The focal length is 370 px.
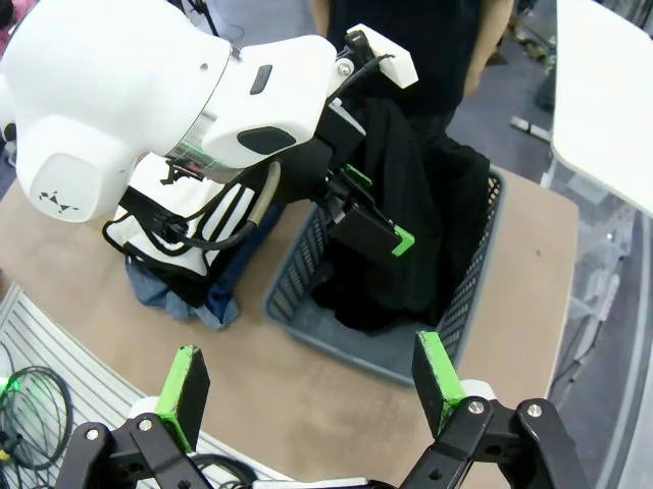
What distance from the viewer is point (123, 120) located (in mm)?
168

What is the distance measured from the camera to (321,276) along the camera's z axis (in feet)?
1.742

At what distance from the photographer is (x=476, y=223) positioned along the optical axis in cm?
46.5

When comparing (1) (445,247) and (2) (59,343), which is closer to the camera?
(1) (445,247)

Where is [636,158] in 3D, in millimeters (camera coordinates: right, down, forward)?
(734, -225, 636)

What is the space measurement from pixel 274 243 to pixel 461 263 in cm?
27.8

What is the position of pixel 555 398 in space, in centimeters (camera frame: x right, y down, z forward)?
(93.1, 59.2, 122.6)

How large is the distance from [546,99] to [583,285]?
3.808 ft

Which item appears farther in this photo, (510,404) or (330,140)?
(510,404)

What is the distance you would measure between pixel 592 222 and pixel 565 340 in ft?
2.085

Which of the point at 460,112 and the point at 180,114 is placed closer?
the point at 180,114

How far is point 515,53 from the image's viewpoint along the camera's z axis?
210.9 centimetres

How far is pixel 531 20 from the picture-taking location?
223.9 centimetres

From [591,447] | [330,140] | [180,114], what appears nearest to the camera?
[180,114]

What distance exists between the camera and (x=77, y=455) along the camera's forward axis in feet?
0.231

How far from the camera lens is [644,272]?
4.590 ft

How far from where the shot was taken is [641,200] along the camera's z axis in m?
0.586

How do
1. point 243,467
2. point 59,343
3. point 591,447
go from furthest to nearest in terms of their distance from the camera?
point 591,447, point 59,343, point 243,467

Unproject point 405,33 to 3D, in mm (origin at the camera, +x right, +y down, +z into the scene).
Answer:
(156, -435, 632)

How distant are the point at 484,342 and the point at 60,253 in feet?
2.474

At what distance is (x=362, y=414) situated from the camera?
1.508 feet

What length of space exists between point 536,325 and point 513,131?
5.424 ft

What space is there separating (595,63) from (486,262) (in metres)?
0.931
